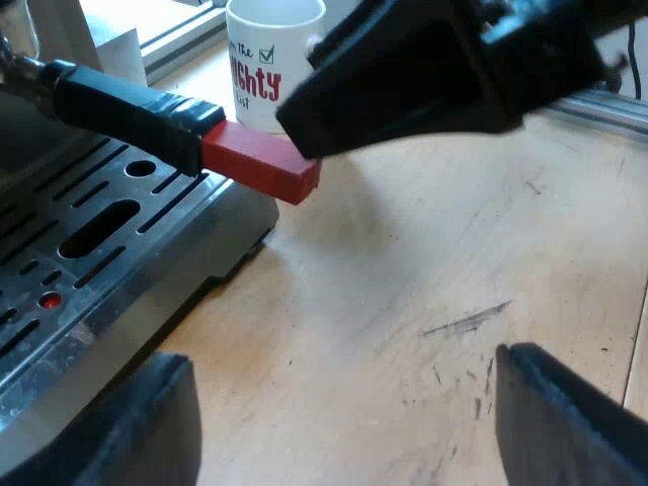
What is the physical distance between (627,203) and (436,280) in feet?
0.61

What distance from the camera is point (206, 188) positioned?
15.05 inches

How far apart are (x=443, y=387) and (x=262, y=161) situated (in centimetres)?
18.2

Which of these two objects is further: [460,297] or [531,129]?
[531,129]

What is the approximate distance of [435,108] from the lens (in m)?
0.19

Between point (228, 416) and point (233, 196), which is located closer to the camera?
point (228, 416)

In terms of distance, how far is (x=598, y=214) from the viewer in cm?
47.3

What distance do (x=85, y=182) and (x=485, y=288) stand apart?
0.26 meters

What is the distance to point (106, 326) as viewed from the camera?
0.31 metres

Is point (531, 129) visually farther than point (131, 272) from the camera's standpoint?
Yes

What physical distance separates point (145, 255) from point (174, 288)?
2.4 centimetres

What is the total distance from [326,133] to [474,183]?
30.6 cm

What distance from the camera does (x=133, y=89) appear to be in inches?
10.36

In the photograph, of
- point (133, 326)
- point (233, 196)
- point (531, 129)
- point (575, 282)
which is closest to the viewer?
point (133, 326)

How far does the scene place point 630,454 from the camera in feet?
0.26

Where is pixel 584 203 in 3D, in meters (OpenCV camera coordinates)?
(0.197, -0.043, 0.482)

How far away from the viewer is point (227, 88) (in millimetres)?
592

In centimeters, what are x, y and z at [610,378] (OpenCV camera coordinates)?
(16.2, 7.0, 36.0)

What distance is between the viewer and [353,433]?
0.33 m

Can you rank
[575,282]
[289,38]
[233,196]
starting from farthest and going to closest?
[289,38] > [575,282] > [233,196]

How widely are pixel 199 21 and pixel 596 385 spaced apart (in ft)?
1.67

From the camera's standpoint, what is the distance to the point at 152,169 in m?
0.40

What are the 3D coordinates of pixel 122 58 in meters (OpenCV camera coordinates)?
(-0.168, -0.160, 0.495)
